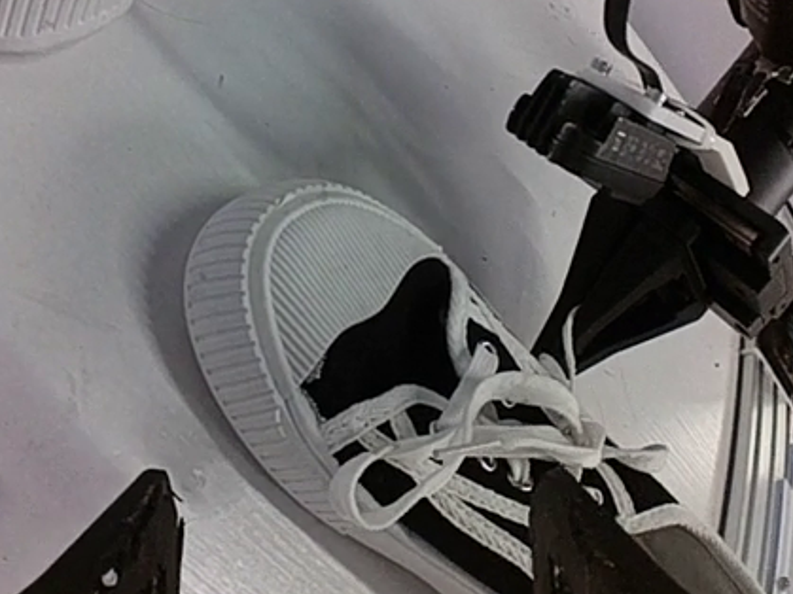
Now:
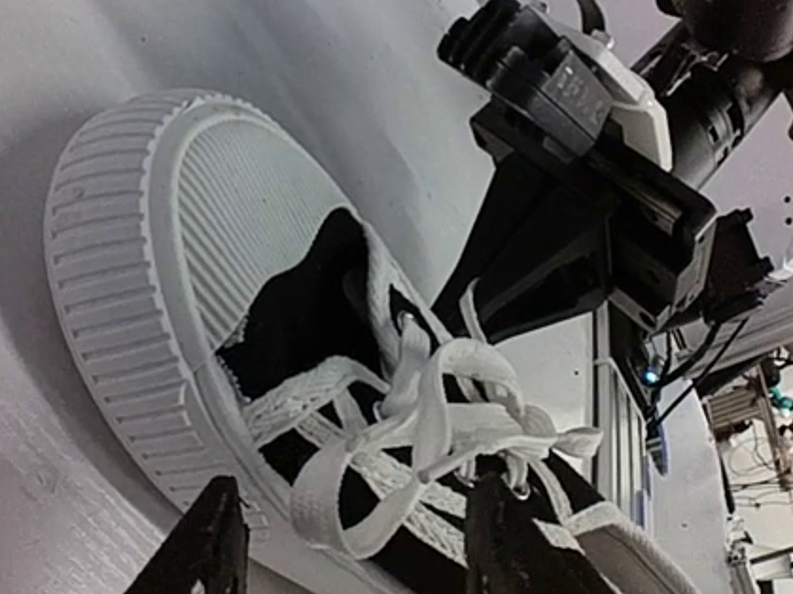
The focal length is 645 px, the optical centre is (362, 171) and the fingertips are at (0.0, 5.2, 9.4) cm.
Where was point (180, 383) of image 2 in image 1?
[276, 407]
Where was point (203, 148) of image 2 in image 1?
[291, 235]
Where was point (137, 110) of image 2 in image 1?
[242, 209]
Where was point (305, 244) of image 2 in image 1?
[385, 296]
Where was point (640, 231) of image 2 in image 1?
[723, 253]
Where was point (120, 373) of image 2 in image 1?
[239, 400]
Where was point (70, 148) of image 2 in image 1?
[199, 240]
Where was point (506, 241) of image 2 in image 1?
[599, 272]
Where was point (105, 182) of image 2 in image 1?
[218, 268]
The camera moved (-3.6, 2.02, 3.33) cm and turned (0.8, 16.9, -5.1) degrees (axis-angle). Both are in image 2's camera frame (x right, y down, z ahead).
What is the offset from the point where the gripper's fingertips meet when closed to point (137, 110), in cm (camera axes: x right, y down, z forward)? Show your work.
Same point in image 1: (242, 209)
Lens distortion: too large to triangulate
Depth by eye: about 13.2 cm
Right of the camera: about -4.8 cm
Down from the camera: about -1.3 cm
Offset = (right, down, depth) - fingertips = (-4.8, -1.3, 13.2) - (0.0, 5.2, 9.4) = (-4.8, -6.5, 3.8) cm
Between the fingers? no
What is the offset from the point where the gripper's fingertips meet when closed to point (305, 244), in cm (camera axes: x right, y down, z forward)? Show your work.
Same point in image 1: (385, 296)
Lens distortion: small
Without the rotation = (385, 296) rotated by (-0.8, -16.9, 5.1) degrees = (179, 303)
Disparity in x = 179 - 305 = -126 px
Pixels from centre = 179 - 362 = -183 px
Depth = (focal length * move right - pixels from centre * move ahead) / disparity = (645 * (-3.6) - (-183) * 3.33) / (-126) = (-2322 - (-609.39)) / (-126) = -1712.61 / (-126) = 13.6 cm
Right of the camera = (x - centre x) * depth / focal length = (305 - 362) * 13.6 / 645 = -1.2 cm
Down from the camera = (y - centre y) * depth / focal length = (244 - 171) * 13.6 / 645 = 1.5 cm
Offset = (right, down, depth) - fingertips = (-1.2, 1.5, 13.6) - (0.0, 5.2, 9.4) = (-1.2, -3.7, 4.2) cm
Between the fingers? no
